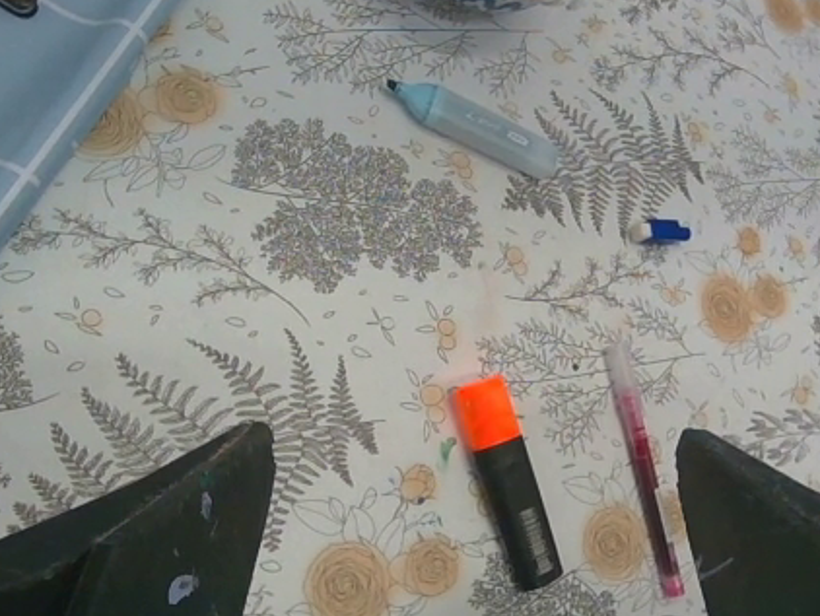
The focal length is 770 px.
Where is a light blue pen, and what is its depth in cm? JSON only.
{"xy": [442, 109], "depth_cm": 40.1}
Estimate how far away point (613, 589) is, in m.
0.400
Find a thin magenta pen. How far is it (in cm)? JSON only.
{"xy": [618, 358], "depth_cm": 42.6}
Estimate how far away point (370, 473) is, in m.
0.356
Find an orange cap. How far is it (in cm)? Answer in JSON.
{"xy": [484, 401], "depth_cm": 37.3}
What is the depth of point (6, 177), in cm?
29.5
